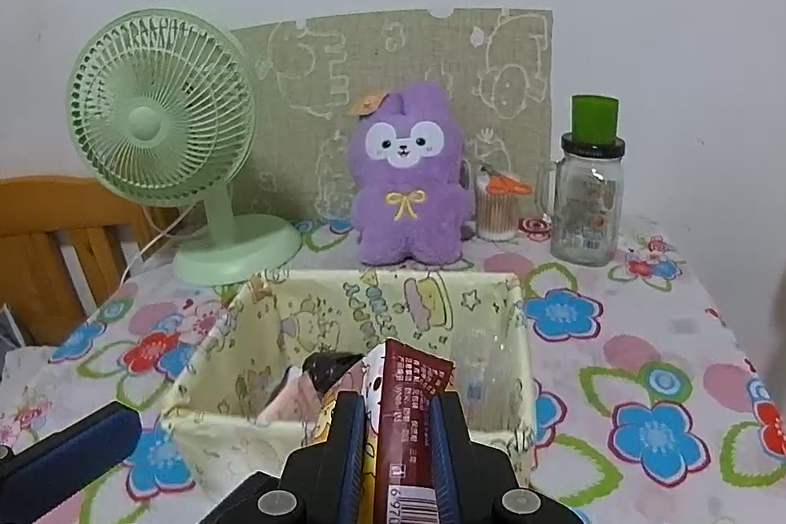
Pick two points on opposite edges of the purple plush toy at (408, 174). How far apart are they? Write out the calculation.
Real size ≈ 12.0 cm
Opposite edges: (355, 180), (459, 170)
Apparent size = √((459 − 355)² + (180 − 170)²) = 104 px
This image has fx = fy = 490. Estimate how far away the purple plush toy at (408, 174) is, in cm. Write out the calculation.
Depth = focal length × real size / apparent size = 490 × 12.0 / 104 = 56.5 cm
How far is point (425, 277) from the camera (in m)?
0.34
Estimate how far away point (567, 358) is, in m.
0.40
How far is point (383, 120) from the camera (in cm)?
56.4
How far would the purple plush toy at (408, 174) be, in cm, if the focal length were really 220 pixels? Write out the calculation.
Depth = focal length × real size / apparent size = 220 × 12.0 / 104 = 25.4 cm
